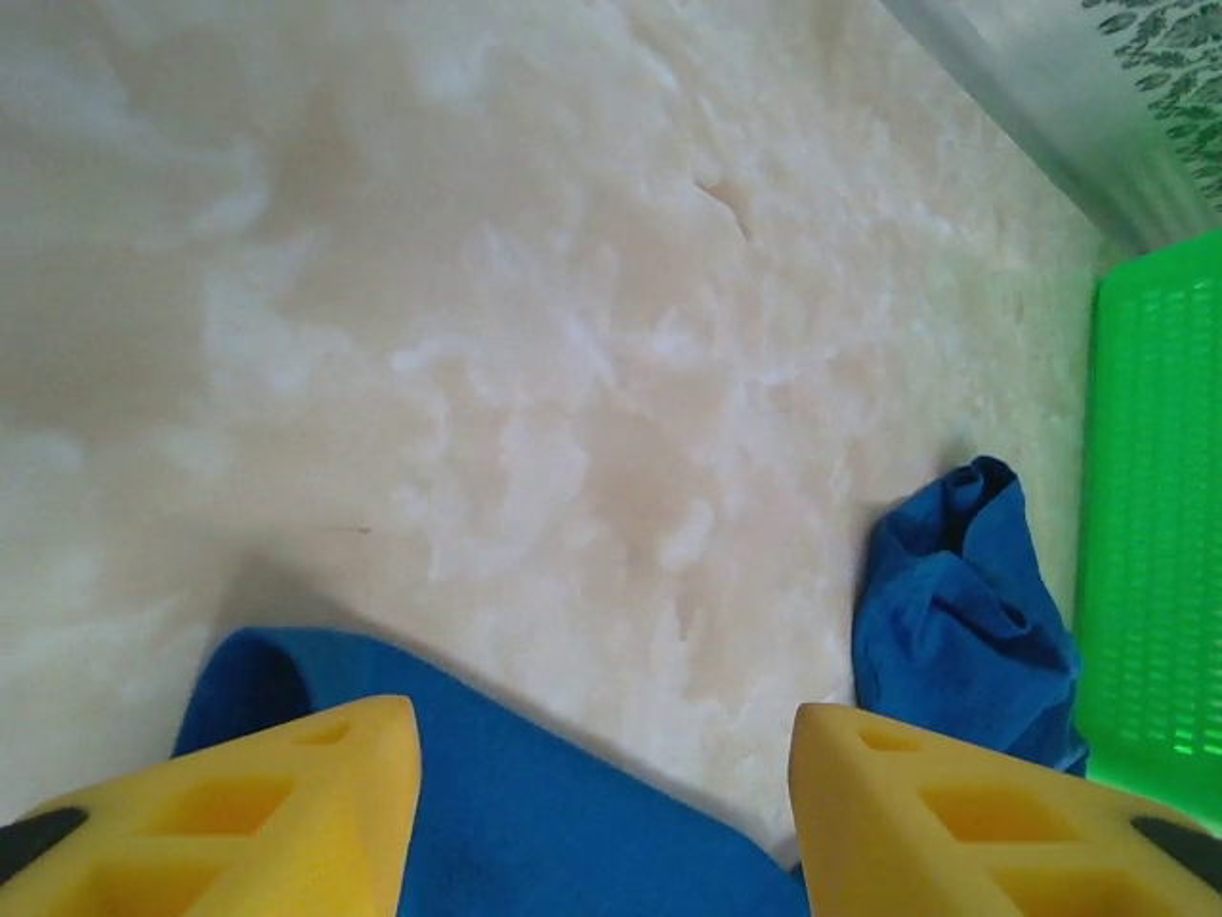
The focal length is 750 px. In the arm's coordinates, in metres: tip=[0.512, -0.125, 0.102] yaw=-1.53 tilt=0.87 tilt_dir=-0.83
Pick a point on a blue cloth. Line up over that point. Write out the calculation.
Blue cloth: pixel (965, 654)
Going straight down, the gripper lands at: (357, 653)
Gap right in the picture ≈ 0.244 m
Gap up in the picture ≈ -0.027 m
Picture right, in the arm's axes = (cos(yaw), sin(yaw)) = (cos(-1.53), sin(-1.53)) = (0.041, -0.999)
Picture up, in the arm's axes = (-sin(yaw), cos(yaw)) = (0.999, 0.041)
Move = gap right × picture right + gap up × picture up = 0.244 × (0.041, -0.999) + (-0.027) × (0.999, 0.041) = (-0.017, -0.245) m
Goal = tip + move = (0.512, -0.125) + (-0.017, -0.245) = (0.495, -0.370) m
Length of the move = √((-0.017)² + (-0.245)²) = 0.246 m
Lined up to begin with (within 0.02 m)? 0.246 ≥ 0.02, so no
